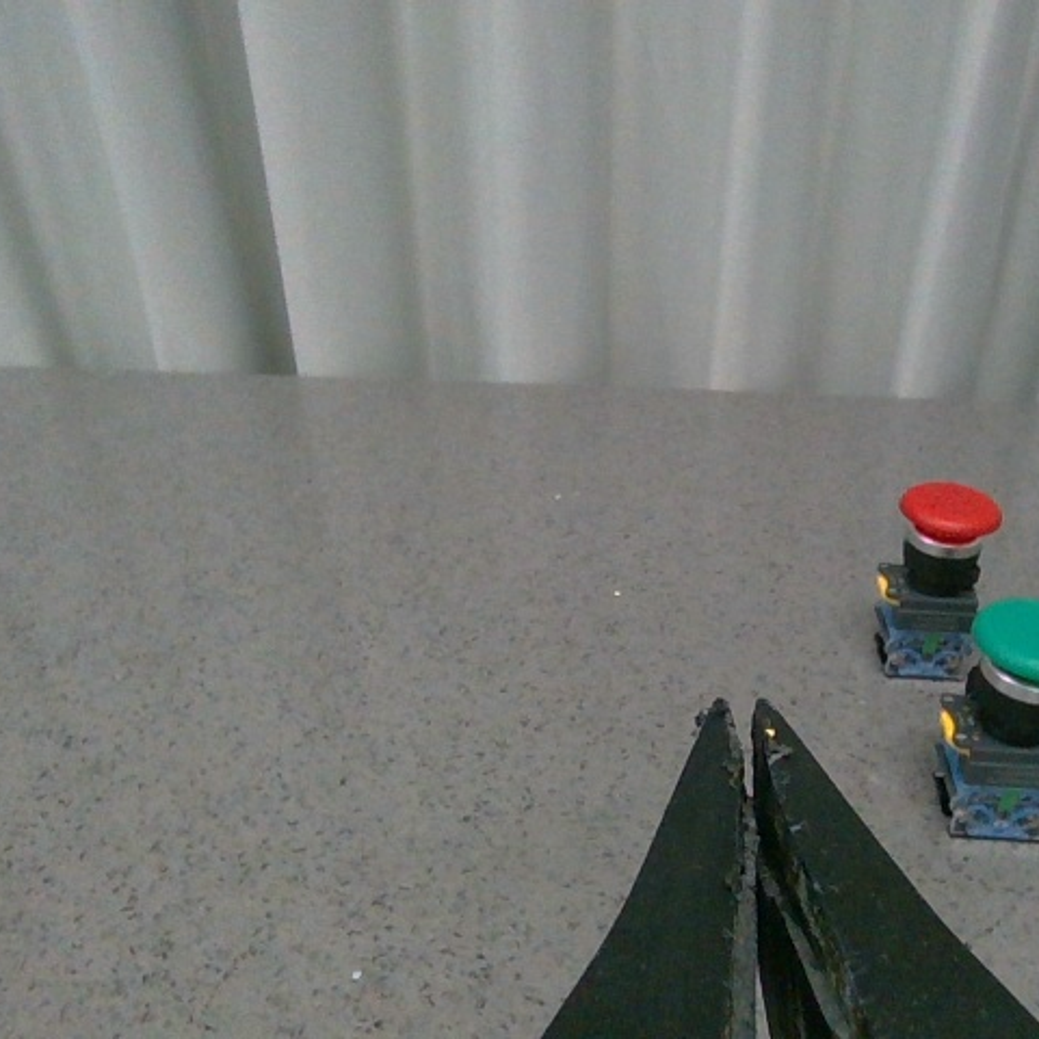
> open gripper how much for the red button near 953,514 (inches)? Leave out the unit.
1.4
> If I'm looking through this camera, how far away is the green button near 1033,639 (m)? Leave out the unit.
0.252
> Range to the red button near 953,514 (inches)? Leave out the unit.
13.0
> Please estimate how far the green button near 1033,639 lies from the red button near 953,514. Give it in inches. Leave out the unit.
3.4
